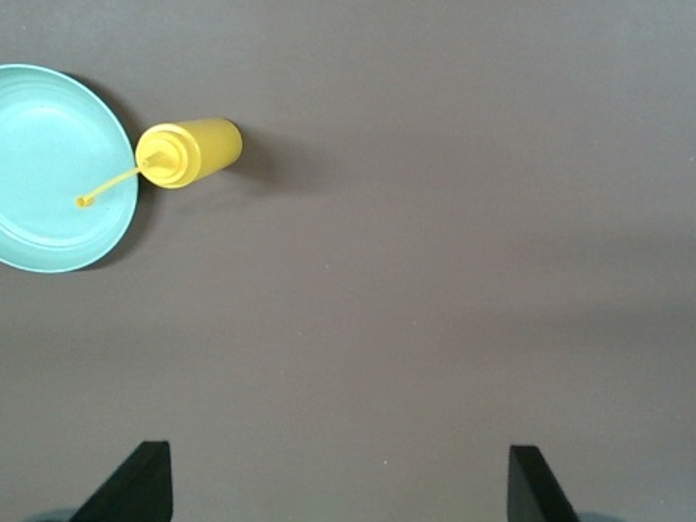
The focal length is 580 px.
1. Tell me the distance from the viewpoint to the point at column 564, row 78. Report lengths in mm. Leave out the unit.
520
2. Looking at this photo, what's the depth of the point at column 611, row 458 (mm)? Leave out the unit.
625
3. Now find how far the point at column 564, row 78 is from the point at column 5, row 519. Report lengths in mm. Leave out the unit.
793
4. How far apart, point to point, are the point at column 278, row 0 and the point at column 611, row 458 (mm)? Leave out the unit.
590
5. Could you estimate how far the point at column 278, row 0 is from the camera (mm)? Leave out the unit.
523
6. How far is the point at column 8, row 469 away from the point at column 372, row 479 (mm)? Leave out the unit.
420
